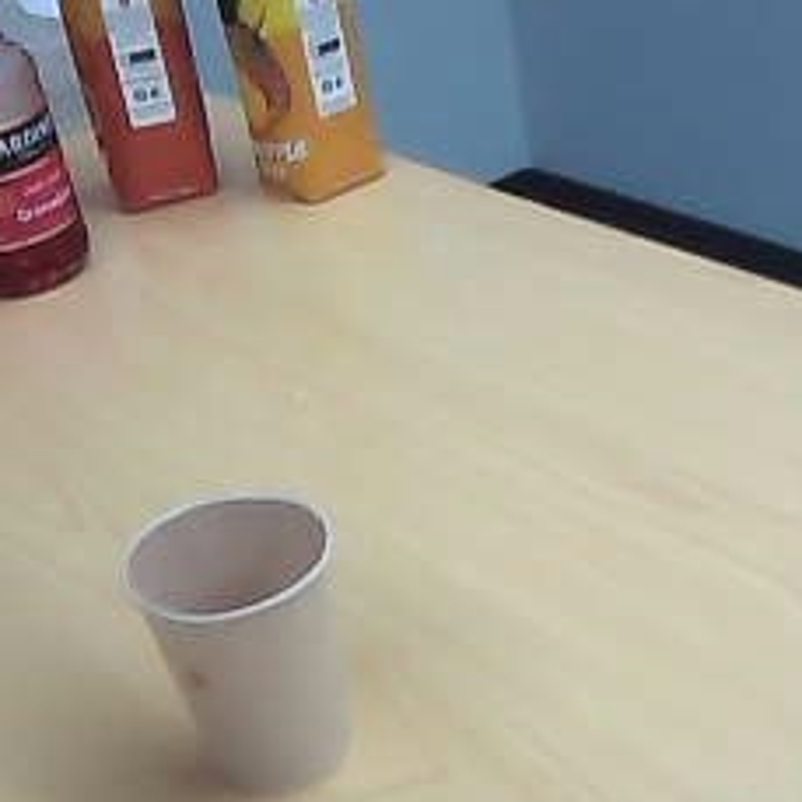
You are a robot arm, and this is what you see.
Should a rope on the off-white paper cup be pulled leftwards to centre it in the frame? no
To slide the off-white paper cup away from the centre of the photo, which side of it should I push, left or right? right
